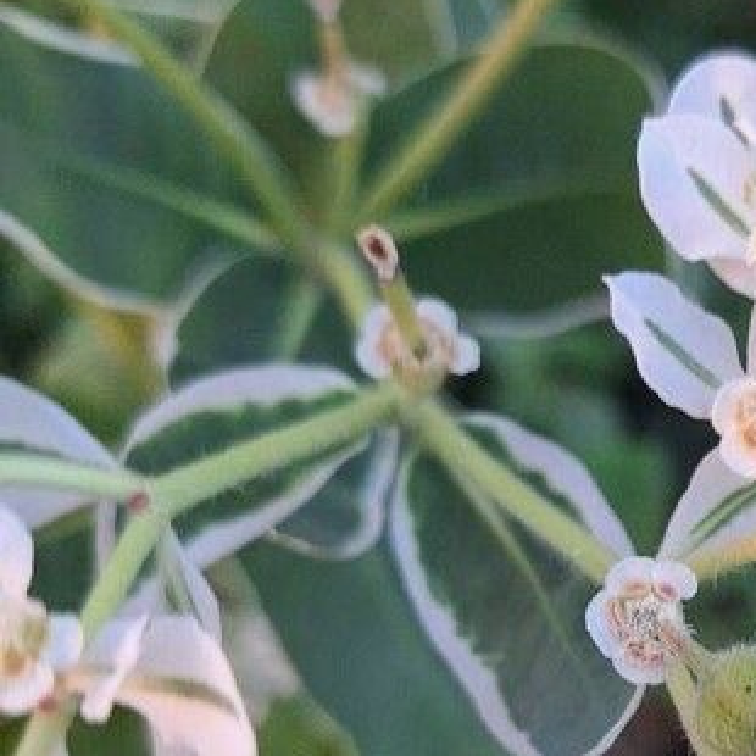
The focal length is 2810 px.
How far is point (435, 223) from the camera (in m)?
0.185
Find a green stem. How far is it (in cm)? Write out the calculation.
Pixel: (271, 452)
Opposite edges: (152, 501), (401, 396)
Span in the image = sqrt((401 - 152)^2 + (501 - 396)^2) = 270 px
Actual span: about 1.5 cm
Depth = focal length * actual span / span in the image = 2810 * 1.5 / 270 = 15.6 cm
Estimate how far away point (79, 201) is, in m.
0.178
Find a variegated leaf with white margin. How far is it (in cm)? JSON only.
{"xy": [513, 596], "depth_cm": 16.8}
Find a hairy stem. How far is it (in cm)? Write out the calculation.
Pixel: (506, 488)
Opposite edges: (408, 406), (606, 571)
Span in the image = sqrt((606 - 408)^2 + (571 - 406)^2) = 258 px
Actual span: about 1.4 cm
Depth = focal length * actual span / span in the image = 2810 * 1.4 / 258 = 15.2 cm
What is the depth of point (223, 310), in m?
0.178
